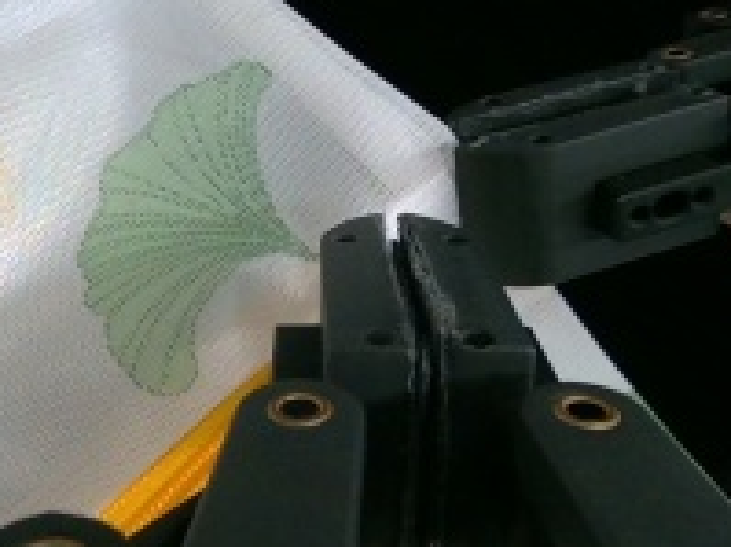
(1) Give me the depth of the point at (119,145).
(a) 7.9 cm
(b) 28.5 cm
(c) 15.0 cm
(d) 4.2 cm
Solution: c
(2) How far apart, point to point, are the point at (126,258) and the point at (453,482)?
(a) 8.0 cm
(b) 4.6 cm
(c) 2.6 cm
Solution: a
(3) How far off is the point at (119,145) from the point at (685,222)?
(a) 10.2 cm
(b) 1.6 cm
(c) 2.9 cm
(d) 5.5 cm
Solution: a
(4) distance camera the point at (236,214)
(a) 16.4 cm
(b) 25.7 cm
(c) 40.2 cm
Solution: a
(5) From this vantage point, how far off is the point at (126,258)?
(a) 21.9 cm
(b) 14.0 cm
Solution: b
(6) Depth reading at the point at (685,222)?
(a) 13.3 cm
(b) 6.4 cm
Solution: a
(7) Guess how far the point at (453,482) is from the lens.
(a) 8.3 cm
(b) 4.2 cm
(c) 1.1 cm
(d) 2.1 cm
Solution: a
